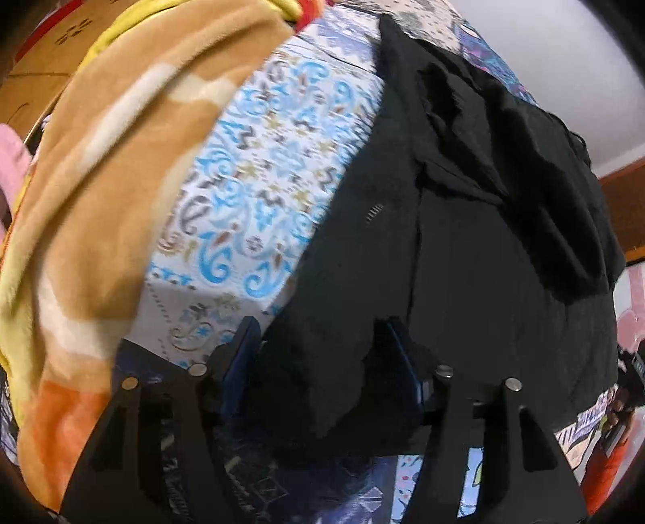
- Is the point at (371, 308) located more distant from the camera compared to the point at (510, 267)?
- no
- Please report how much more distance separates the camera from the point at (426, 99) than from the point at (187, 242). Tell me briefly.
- by 7.2 cm
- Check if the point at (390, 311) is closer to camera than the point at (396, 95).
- yes
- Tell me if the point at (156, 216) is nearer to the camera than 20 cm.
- yes
